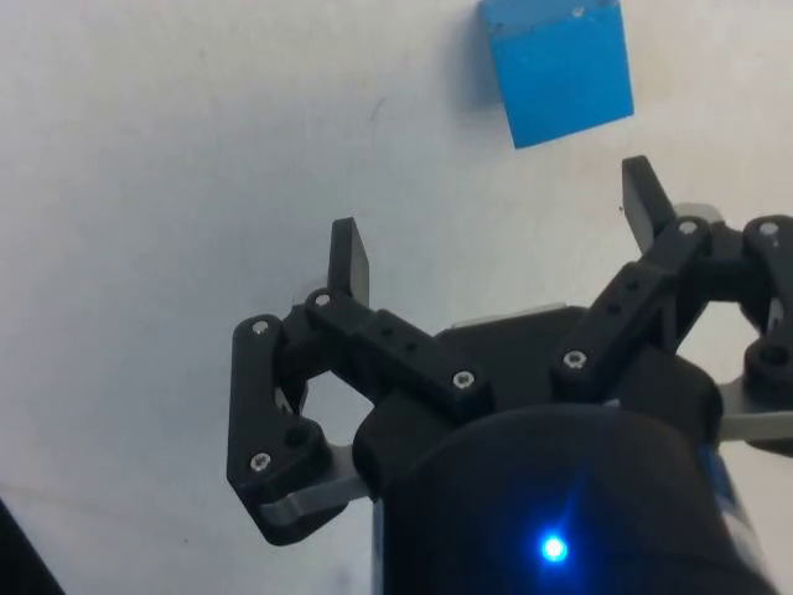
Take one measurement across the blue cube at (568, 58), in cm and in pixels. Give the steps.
Actual span ~ 4.9 cm
Endpoints: (497, 75), (626, 46)
Apparent span = sqrt((626 - 497)**2 + (75 - 46)**2) = 132 px
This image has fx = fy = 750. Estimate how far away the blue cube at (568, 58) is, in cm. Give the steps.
Depth = focal length * actual span / apparent span = 750 * 4.9 / 132 = 27.8 cm
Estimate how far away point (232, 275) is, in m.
0.427
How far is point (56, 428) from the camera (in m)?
0.509
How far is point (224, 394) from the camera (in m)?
0.490
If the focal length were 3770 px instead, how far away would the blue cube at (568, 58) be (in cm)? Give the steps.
Depth = focal length * actual span / apparent span = 3770 * 4.9 / 132 = 139.9 cm
